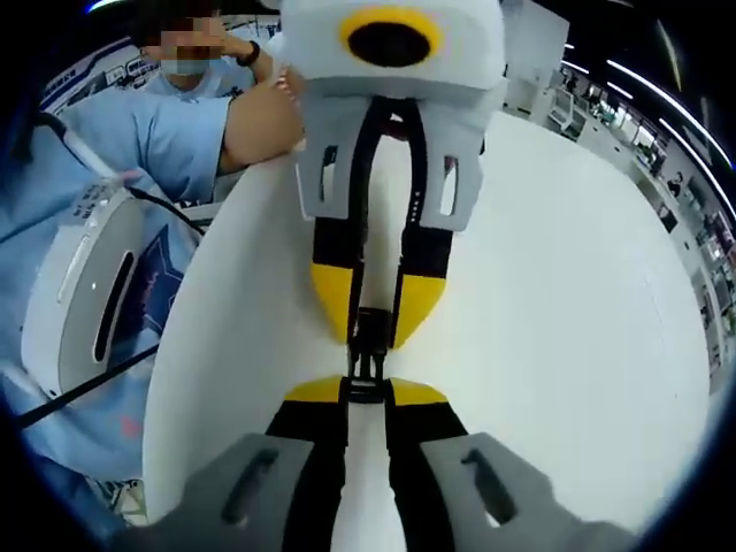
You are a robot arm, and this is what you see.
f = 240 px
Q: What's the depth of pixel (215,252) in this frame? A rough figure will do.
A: approx. 17 centimeters
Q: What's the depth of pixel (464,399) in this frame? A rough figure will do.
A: approx. 12 centimeters
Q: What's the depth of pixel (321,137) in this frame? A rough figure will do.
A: approx. 9 centimeters
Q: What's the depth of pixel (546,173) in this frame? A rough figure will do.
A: approx. 28 centimeters
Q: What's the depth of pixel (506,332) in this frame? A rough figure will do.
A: approx. 14 centimeters
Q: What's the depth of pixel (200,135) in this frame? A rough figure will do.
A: approx. 19 centimeters
